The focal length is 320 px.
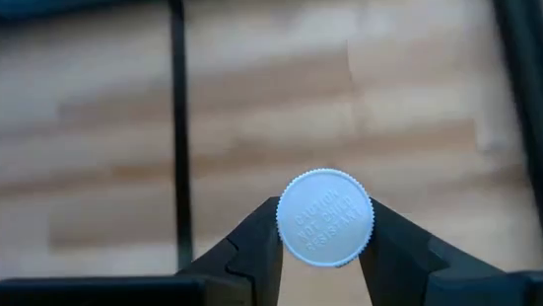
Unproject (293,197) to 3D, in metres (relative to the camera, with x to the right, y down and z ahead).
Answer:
(0.006, 0.012, 0.085)

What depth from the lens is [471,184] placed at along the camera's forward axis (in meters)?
0.204

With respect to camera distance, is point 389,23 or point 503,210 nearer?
point 503,210

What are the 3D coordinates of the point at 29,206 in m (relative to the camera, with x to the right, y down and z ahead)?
(-0.182, 0.040, 0.250)

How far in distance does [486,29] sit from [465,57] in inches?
1.05

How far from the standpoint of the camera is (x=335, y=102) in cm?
22.7

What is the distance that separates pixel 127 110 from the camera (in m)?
0.251

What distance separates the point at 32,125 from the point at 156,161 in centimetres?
10.9

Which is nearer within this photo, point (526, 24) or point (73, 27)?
point (526, 24)

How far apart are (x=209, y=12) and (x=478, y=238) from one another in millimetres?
253

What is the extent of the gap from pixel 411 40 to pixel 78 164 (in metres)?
0.265

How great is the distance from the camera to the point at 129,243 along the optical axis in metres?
0.233

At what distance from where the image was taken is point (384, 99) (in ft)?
0.729

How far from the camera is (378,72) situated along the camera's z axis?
0.226m

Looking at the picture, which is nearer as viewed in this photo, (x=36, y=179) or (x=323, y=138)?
(x=323, y=138)

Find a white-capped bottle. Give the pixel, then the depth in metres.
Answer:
(324, 218), 0.083 metres

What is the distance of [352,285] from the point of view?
0.205 metres

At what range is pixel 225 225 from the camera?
0.225m
